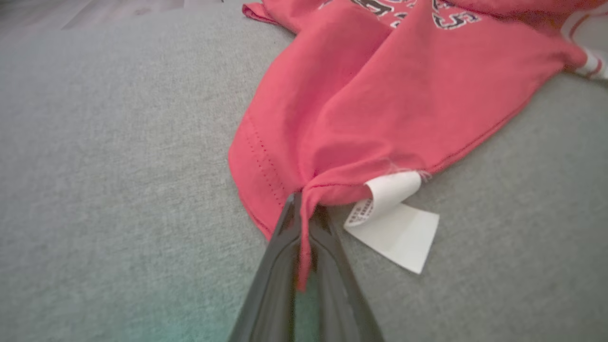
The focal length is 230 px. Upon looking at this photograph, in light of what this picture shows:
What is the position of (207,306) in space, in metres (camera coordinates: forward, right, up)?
(0.080, -0.034, -0.043)

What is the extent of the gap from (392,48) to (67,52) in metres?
0.264

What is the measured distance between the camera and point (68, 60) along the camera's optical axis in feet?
0.574

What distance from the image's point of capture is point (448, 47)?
17.2 centimetres

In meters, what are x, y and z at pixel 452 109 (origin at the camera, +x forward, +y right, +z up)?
(0.133, 0.086, 0.043)

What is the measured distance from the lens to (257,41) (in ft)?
0.593

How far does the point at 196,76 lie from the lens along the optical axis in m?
0.151

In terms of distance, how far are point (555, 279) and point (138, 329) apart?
0.538 ft

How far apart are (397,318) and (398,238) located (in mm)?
29

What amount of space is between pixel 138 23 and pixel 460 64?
0.947 ft

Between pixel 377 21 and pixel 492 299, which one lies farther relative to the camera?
pixel 377 21

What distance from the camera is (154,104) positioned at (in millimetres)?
134

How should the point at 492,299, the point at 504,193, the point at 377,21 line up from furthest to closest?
the point at 377,21
the point at 504,193
the point at 492,299

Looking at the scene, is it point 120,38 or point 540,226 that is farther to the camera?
point 120,38

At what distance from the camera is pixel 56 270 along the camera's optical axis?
0.082 meters

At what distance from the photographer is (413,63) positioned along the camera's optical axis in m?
0.140

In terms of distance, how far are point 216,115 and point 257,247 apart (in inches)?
3.14

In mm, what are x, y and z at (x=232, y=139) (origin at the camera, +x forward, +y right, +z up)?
(119, -37, 22)

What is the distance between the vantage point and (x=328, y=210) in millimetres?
103

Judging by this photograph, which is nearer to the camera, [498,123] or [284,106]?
[284,106]

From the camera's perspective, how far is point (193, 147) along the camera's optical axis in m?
0.116

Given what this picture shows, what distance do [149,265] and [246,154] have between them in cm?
5.7

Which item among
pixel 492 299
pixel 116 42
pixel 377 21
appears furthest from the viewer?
pixel 116 42
